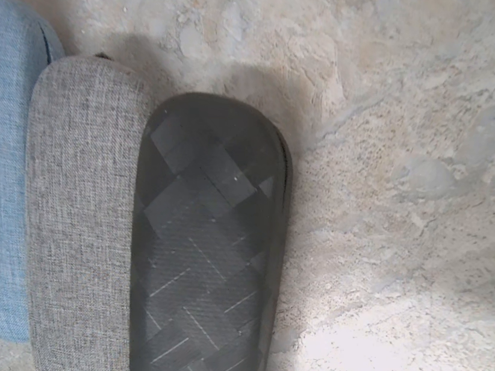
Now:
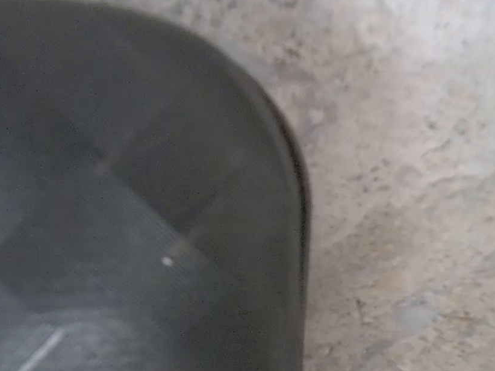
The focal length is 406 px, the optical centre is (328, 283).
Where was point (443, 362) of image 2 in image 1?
out of view
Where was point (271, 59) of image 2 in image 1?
out of view
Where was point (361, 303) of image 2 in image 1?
out of view
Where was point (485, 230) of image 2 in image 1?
out of view
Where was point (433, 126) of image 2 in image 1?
out of view
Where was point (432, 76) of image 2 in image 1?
out of view
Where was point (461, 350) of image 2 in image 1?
out of view
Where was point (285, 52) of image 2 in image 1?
out of view
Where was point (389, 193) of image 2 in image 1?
out of view
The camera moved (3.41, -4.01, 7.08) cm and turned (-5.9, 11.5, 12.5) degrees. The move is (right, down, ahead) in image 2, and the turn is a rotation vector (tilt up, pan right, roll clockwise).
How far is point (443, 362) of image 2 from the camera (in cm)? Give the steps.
Same point in image 1: out of view, so can't triangulate
Estimated depth ≈ 8.6 cm
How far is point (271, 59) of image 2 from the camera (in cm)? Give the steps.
Same point in image 1: out of view, so can't triangulate
Estimated depth ≈ 7.0 cm
